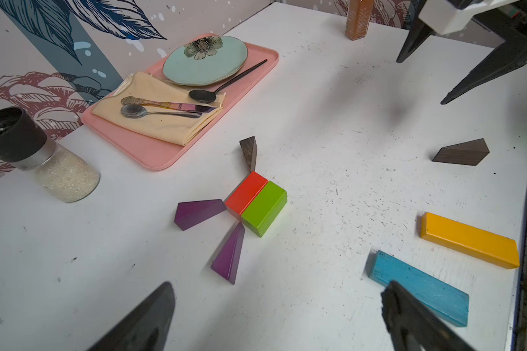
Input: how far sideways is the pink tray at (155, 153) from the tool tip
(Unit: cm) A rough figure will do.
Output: 21cm left
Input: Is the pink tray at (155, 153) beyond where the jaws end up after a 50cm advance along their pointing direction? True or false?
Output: false
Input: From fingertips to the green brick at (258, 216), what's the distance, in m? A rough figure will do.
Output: around 0.18m
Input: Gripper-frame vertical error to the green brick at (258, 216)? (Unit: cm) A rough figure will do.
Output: 9cm down
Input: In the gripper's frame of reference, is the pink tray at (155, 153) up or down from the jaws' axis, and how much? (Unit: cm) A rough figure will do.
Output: 6cm down
